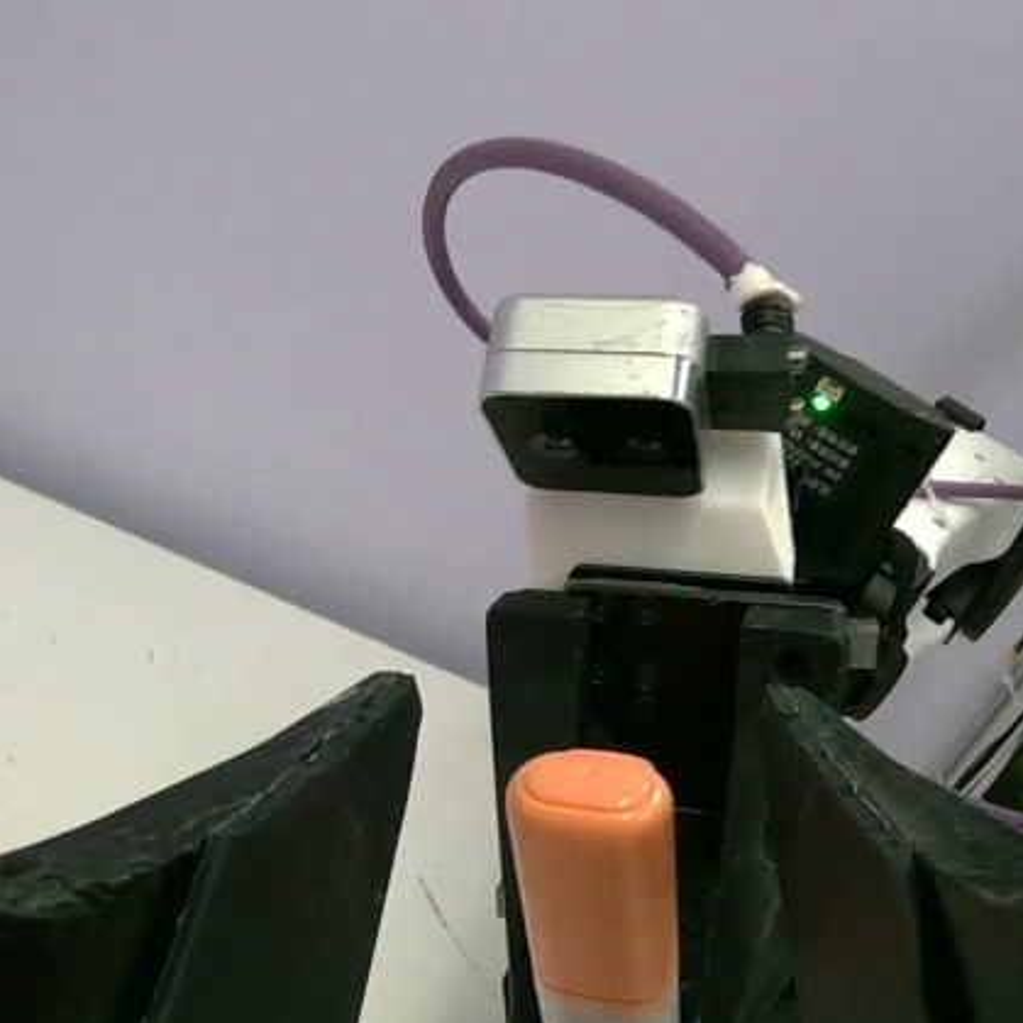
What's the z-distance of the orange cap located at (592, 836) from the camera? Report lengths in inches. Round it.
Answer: About 5 in.
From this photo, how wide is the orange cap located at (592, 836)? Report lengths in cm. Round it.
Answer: It's about 2 cm across.
